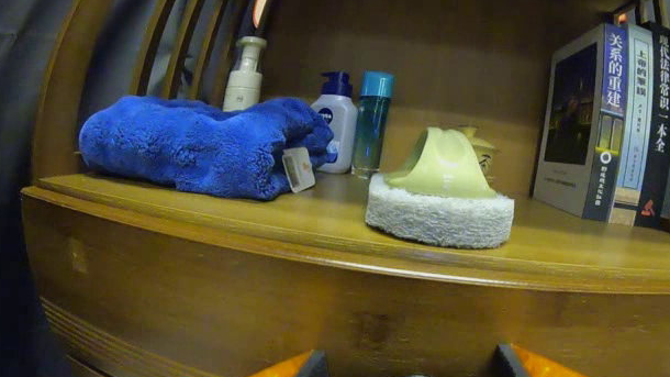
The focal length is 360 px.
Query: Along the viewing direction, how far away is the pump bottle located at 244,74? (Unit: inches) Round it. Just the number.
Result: 17
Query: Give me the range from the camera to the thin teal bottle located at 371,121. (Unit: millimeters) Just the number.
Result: 426
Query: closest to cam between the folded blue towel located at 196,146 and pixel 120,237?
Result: pixel 120,237
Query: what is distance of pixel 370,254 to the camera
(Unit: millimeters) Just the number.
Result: 143
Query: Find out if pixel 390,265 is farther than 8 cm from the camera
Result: yep
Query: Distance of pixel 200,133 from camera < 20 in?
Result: yep
